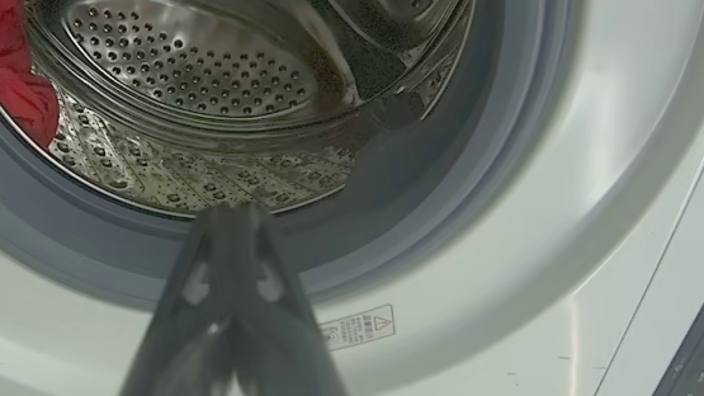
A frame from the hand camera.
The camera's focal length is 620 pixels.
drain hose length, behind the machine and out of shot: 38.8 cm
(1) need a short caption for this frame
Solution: A gripper at the opening of a front-loading washing machine with red fabric inside.
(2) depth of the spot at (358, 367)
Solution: 41.5 centimetres from the camera.
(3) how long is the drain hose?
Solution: 38.8 cm
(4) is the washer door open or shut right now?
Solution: It's open, with the inside of the drum exposed.
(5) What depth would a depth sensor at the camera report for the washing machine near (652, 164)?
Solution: 33.9 centimetres.
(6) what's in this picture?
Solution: A close view of a white front-loading washing machine with a grey rubber seal, a perforated metal drum, some red fabric at the left and a dark gripper in the foreground.
